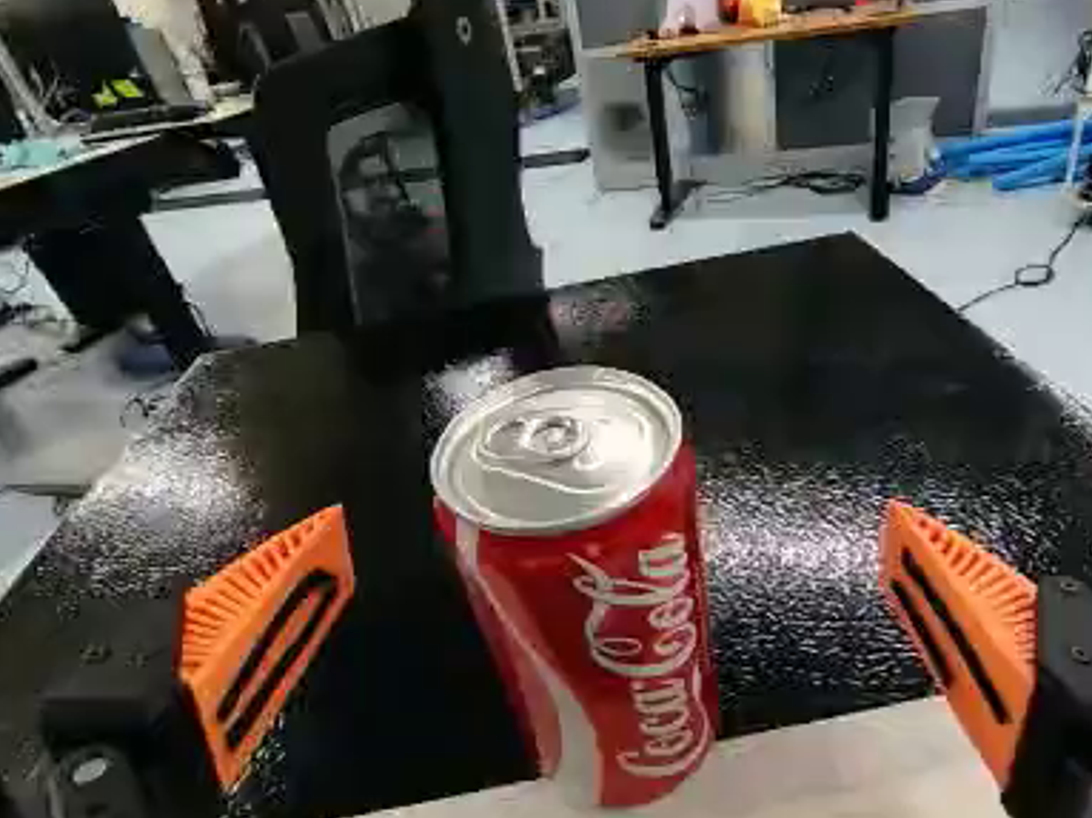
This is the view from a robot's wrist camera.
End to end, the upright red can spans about 12 cm.
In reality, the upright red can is 5 cm wide.
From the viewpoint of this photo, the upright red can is 14 cm away.
